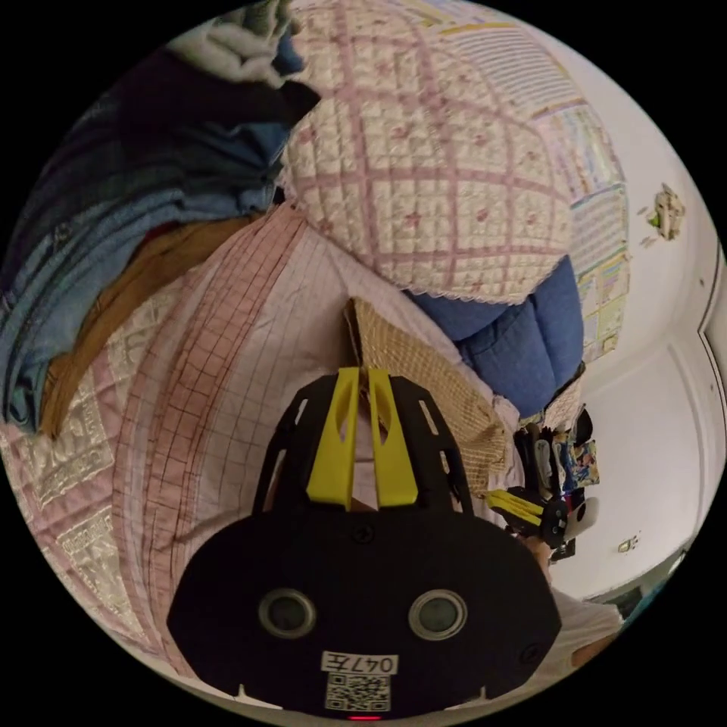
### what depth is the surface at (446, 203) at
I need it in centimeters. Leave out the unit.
43.4

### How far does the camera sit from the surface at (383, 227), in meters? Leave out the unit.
0.482

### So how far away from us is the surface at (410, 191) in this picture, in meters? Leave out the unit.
0.411

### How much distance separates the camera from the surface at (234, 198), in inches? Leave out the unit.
10.9

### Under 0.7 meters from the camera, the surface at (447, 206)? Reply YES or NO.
YES.

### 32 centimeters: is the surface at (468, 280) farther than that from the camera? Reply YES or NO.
YES.

